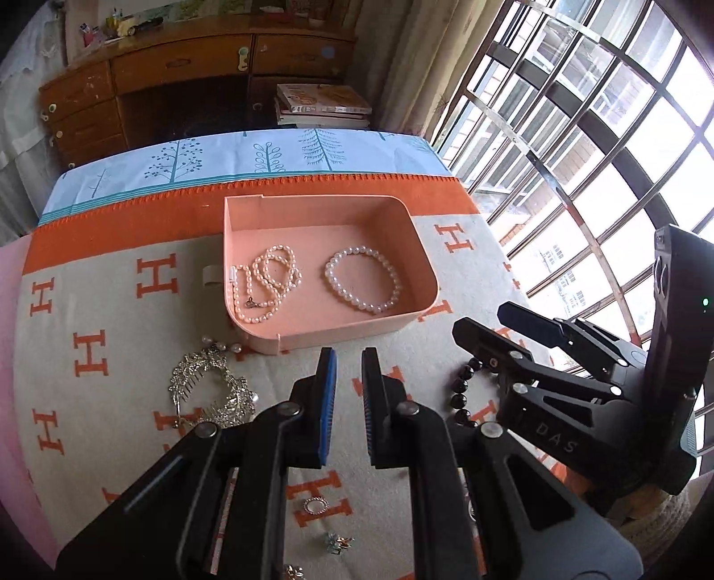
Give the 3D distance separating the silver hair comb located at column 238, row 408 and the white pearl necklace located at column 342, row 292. Approximately 13.8 centimeters.
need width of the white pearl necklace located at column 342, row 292 About 7.7 centimeters, judging by the image.
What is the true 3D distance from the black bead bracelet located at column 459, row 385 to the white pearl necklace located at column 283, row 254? My estimate is 21.3 centimeters.
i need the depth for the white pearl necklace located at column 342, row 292 Looks like 25.5 centimeters.
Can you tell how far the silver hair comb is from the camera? The camera is 18.6 centimeters from the silver hair comb.
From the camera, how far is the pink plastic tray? Looks like 28.8 centimeters.
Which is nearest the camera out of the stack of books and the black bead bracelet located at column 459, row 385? Looks like the black bead bracelet.
